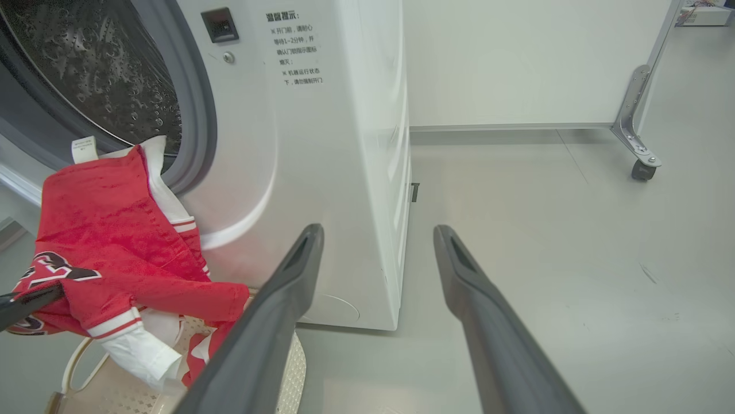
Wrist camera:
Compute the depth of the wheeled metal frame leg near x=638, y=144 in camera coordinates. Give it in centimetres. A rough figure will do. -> ~63 centimetres
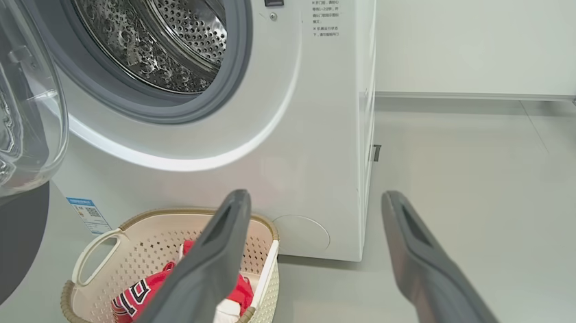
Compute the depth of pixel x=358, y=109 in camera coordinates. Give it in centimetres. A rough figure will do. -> ~38 centimetres
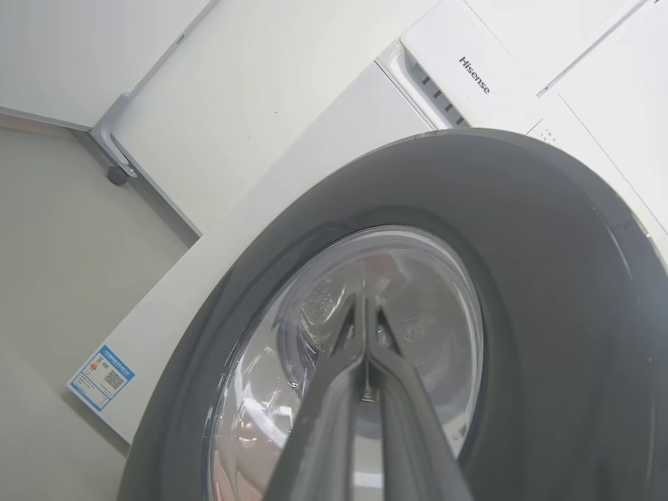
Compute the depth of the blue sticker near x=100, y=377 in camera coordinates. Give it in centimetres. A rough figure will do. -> ~50 centimetres
